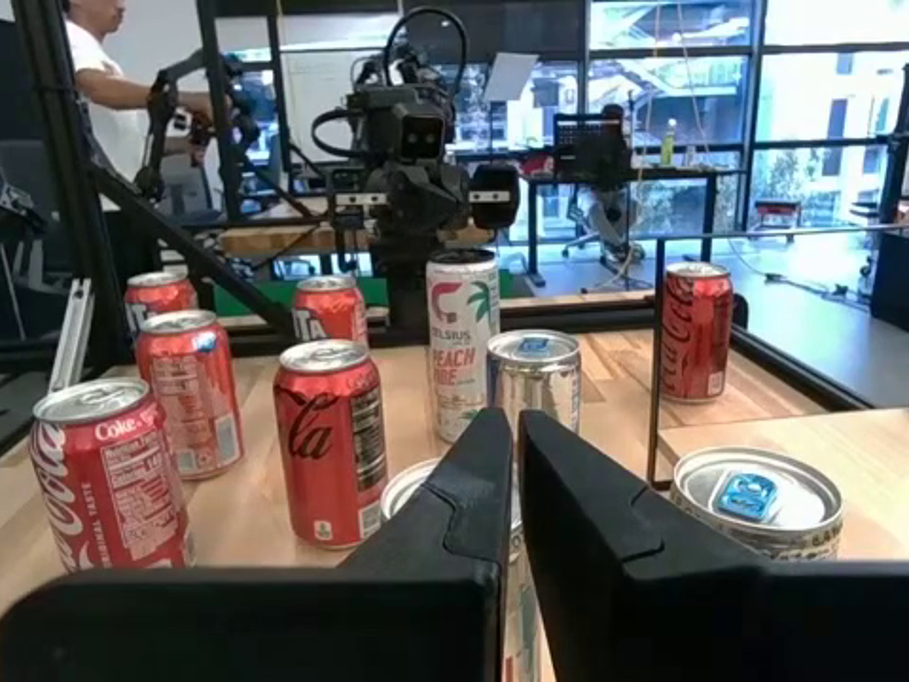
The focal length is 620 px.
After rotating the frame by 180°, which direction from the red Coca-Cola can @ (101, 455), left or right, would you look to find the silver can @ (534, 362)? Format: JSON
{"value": "left"}

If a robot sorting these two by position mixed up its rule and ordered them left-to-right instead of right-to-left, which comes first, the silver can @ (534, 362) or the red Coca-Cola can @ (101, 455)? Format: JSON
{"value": "the red Coca-Cola can"}

